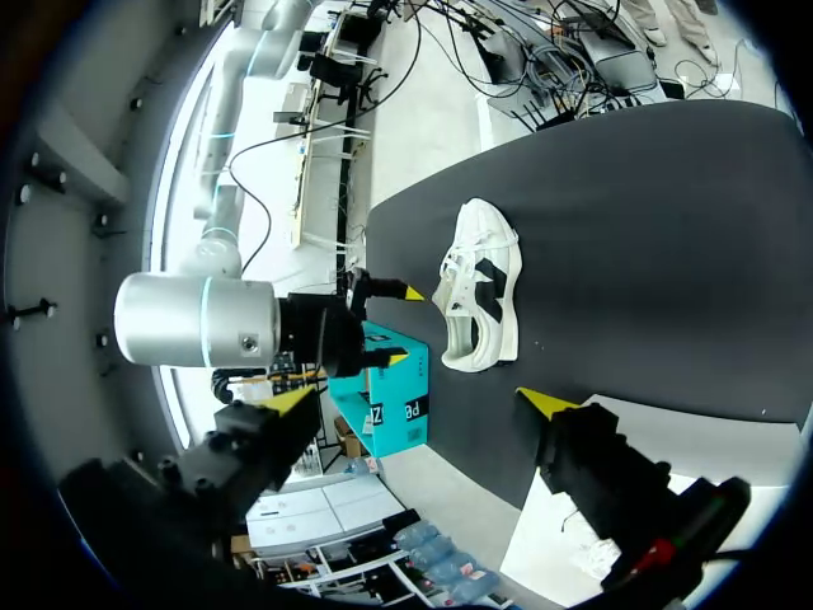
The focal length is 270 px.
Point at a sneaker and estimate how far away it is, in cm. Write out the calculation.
Pixel: (480, 266)
Edges: (440, 284), (514, 287)
Size in the image = √((514 − 440)² + (287 − 284)²) = 74 px
True size ≈ 12.0 cm
Distance = focal length × true size / size in the image = 270 × 12.0 / 74 = 43.8 cm
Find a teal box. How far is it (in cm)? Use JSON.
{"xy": [382, 403], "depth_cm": 57.8}
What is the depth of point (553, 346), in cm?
36.2
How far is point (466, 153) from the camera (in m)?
1.526
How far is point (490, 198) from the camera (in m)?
0.452
